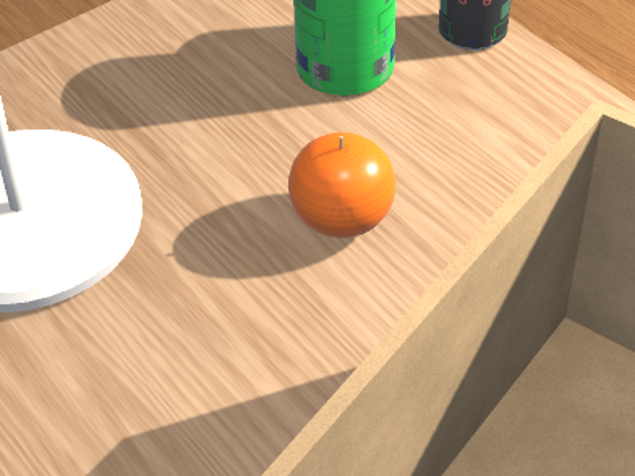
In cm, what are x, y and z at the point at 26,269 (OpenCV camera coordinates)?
(-18.6, 2.0, 81.8)

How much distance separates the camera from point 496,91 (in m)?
0.95

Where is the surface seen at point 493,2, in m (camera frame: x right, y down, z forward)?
(0.130, -0.174, 0.953)

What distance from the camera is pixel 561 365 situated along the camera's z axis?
777 millimetres

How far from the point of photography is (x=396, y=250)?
0.85 metres

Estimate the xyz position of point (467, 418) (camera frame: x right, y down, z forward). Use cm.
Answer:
(8.3, 10.0, 71.8)

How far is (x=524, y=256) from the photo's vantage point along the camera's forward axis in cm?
67.4

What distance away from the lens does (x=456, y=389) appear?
0.68 m

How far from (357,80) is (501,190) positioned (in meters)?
0.14

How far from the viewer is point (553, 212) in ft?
2.24

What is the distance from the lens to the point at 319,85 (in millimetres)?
947

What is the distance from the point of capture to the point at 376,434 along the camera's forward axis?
0.60 metres

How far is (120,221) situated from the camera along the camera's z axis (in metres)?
0.85
